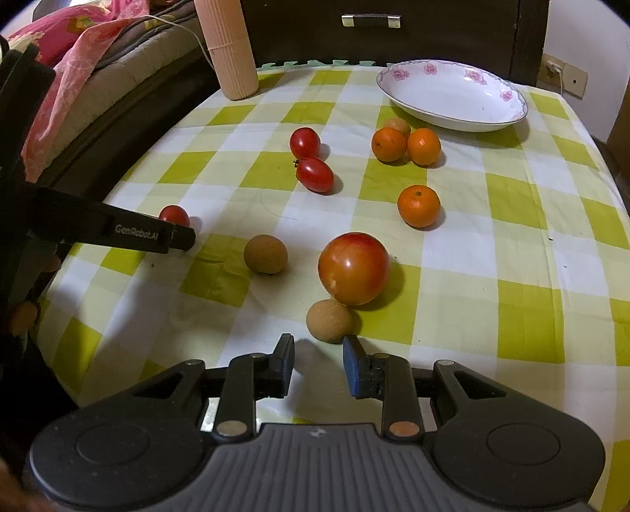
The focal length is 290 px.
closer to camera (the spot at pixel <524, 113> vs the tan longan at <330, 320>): tan longan at <330, 320>
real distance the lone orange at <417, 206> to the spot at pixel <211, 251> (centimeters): 16.1
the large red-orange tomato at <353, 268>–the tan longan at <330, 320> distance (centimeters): 3.2
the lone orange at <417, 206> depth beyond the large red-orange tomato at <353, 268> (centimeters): 3.7
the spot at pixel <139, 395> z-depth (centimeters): 6.6
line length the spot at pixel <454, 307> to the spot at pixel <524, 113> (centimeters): 24.4
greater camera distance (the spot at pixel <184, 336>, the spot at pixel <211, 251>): spot at pixel <211, 251>
